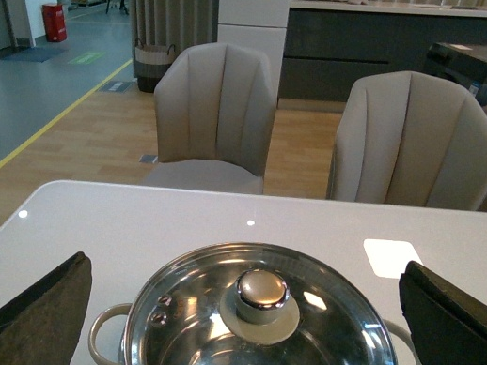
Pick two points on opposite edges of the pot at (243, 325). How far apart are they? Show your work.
True size ≈ 32.0 cm
Edges: (92, 326), (396, 326)
Size in pixels = 396 − 92 = 304 px
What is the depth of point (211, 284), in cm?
42.6
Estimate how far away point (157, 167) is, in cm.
158.4
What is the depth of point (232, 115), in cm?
152.7
